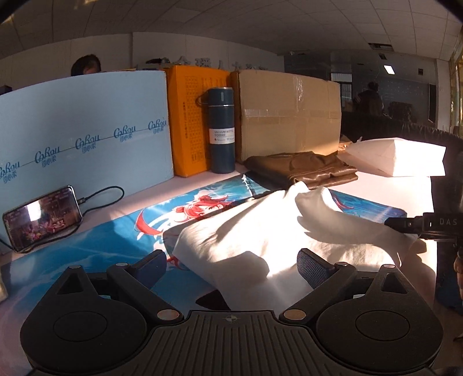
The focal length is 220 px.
Do you know how wide the dark vacuum bottle at x=221, y=130 is in inches?
2.5 in

Which is at less depth: the cardboard box at x=289, y=113 or the orange box at x=188, y=119?
The orange box

how far away is the white paper bag at x=396, y=158 from the camera in this shot
(Unit: inches)
18.1 in

The white garment at x=260, y=240 and the blue printed mat at x=116, y=240: which one is nearer to the camera?
The white garment

Roughly how far is the white garment at x=260, y=240 from the light blue board at x=87, y=136 in the actual scene in inches?
14.4 in

